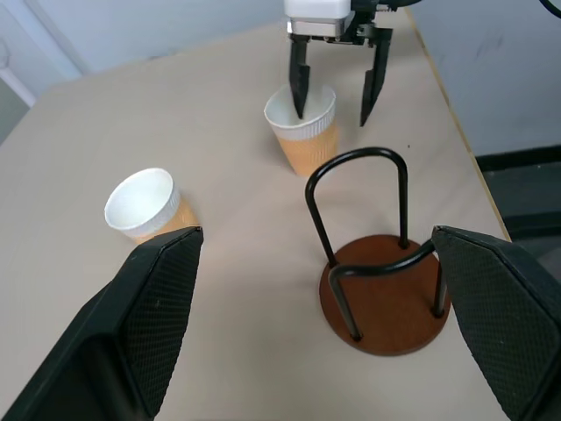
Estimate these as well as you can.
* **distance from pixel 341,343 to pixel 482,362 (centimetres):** 21
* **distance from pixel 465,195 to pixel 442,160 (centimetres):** 5
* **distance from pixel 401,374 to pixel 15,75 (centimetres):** 114
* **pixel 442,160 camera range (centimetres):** 36
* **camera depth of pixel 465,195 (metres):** 0.33
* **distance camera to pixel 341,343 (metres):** 0.28
